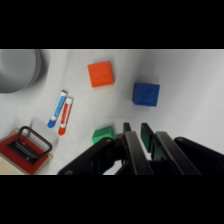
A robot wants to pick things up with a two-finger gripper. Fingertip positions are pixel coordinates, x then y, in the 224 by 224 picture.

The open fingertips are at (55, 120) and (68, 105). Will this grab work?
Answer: No

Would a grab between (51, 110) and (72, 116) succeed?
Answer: Yes

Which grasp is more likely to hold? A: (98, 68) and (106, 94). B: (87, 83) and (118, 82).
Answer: B

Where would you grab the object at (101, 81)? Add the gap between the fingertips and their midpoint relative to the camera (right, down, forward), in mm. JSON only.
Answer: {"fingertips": [[87, 78], [116, 73]], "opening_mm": 76, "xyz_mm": [-28, -100, 319]}

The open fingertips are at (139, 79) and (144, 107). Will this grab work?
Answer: Yes

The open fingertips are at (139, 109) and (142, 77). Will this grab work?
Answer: Yes

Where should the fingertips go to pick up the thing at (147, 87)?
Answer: [[143, 107], [147, 80]]

